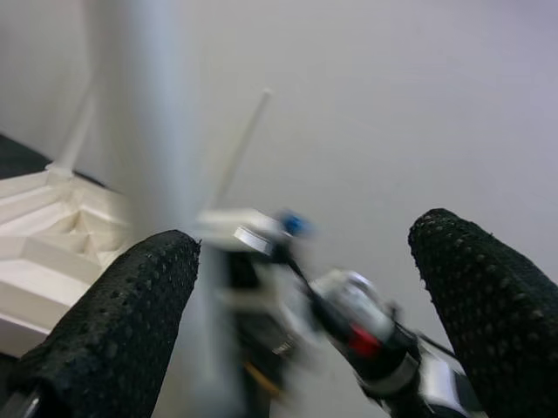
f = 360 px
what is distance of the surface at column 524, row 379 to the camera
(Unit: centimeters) Around 6 cm.
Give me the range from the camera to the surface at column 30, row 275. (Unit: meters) The depth is 0.46 m.
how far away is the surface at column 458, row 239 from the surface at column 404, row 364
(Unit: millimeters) Estimated: 280 mm.
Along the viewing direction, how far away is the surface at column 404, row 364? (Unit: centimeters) Approximately 32 cm.
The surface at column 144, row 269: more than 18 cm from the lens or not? nope
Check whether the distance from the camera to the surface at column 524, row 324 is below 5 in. yep
